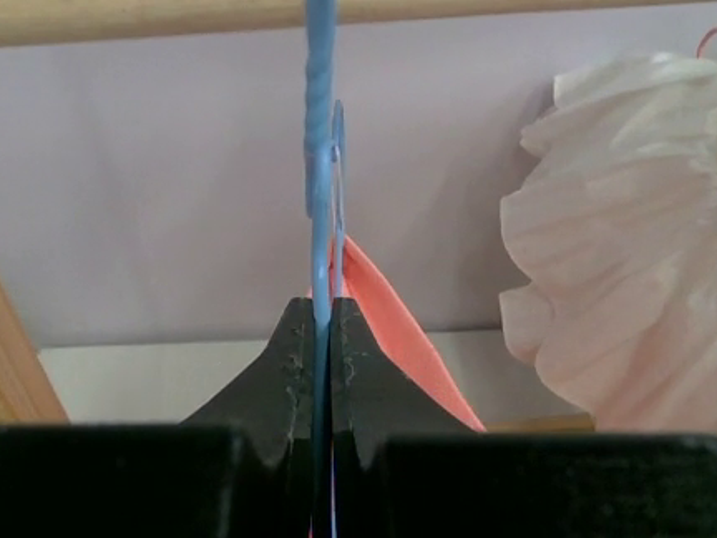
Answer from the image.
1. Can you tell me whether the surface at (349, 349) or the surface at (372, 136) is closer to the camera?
the surface at (349, 349)
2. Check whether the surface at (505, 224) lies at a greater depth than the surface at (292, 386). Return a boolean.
true
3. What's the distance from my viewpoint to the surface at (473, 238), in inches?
~27.8 inches
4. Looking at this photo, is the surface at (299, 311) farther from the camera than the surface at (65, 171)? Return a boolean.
false
